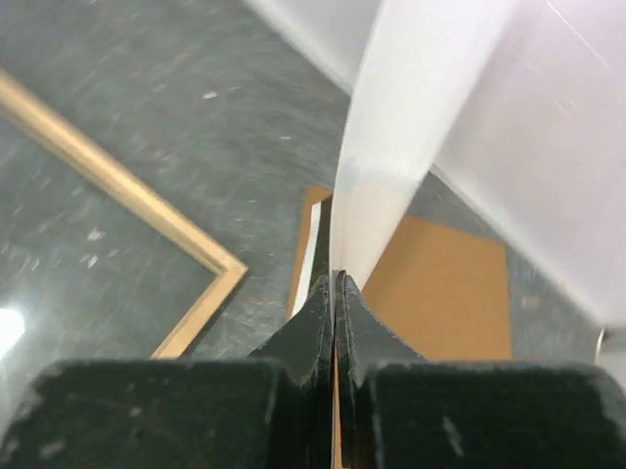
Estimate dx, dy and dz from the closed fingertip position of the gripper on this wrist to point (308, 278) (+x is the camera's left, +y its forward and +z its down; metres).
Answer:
(0.012, 0.312, 0.031)

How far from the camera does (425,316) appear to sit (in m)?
0.50

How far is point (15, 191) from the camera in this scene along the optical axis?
0.39 meters

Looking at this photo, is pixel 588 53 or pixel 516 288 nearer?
pixel 588 53

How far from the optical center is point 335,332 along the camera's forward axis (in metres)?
0.09

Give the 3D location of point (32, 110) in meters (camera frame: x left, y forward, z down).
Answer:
(0.260, 0.409, -0.115)

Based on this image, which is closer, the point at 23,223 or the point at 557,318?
the point at 23,223

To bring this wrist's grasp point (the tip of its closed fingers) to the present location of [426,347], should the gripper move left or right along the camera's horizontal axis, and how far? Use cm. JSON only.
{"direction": "right", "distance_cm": 12.6}

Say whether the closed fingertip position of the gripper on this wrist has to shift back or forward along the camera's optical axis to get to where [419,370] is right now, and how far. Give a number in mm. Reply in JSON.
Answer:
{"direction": "back", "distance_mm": 116}

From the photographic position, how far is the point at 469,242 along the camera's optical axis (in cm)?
56.5

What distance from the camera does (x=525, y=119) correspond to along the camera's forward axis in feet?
1.58

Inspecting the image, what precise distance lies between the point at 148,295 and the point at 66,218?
101mm

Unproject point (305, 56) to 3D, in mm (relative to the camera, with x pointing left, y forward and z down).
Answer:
(9, 571, -241)

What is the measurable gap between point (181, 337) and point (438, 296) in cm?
30.4

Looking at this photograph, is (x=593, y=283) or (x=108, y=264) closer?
(x=108, y=264)

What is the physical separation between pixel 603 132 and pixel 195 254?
456 mm

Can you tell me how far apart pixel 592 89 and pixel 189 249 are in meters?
0.45

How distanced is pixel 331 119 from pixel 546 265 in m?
0.38

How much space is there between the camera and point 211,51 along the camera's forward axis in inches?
20.35

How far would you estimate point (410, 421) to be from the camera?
0.101 feet

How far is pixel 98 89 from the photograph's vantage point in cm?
44.8

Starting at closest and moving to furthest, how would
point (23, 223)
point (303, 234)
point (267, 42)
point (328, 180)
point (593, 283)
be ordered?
point (23, 223), point (303, 234), point (328, 180), point (267, 42), point (593, 283)

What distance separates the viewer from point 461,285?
0.53 meters

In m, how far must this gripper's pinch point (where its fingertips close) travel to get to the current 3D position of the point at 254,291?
0.30

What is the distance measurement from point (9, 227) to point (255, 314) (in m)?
0.23

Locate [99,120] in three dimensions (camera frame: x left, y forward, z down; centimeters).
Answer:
(21.3, 43.7, -11.4)

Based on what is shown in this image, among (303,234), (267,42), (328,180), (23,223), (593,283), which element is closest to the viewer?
(23,223)
